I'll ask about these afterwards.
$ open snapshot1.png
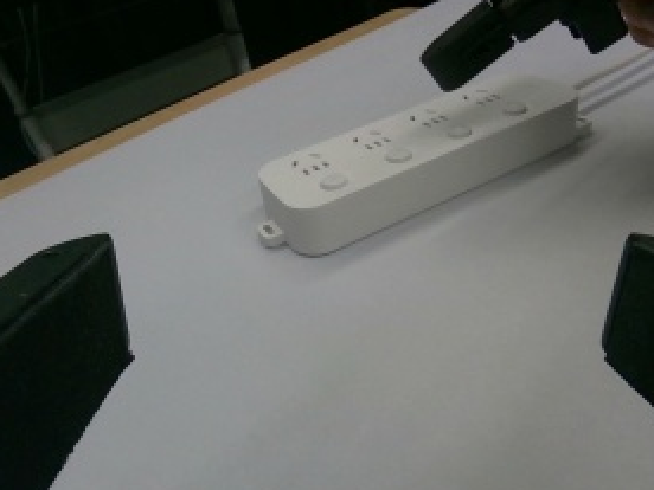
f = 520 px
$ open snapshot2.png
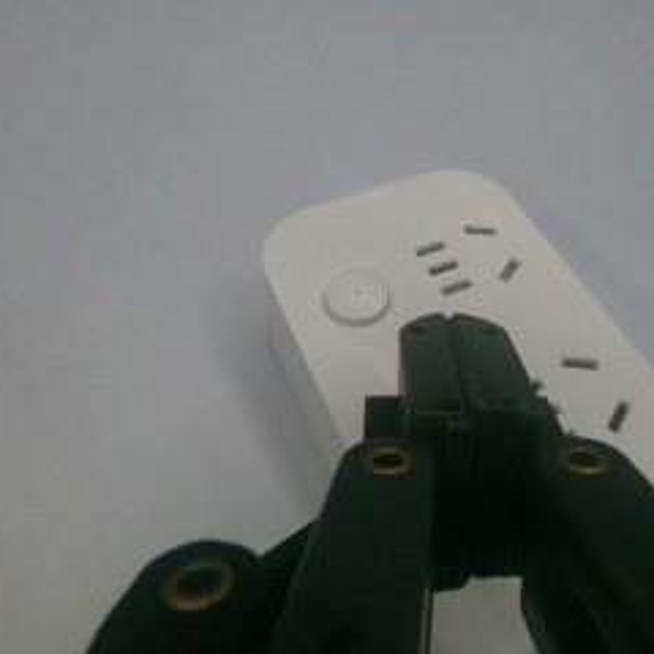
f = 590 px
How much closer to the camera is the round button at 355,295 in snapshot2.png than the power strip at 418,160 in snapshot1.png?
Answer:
15.5 centimetres
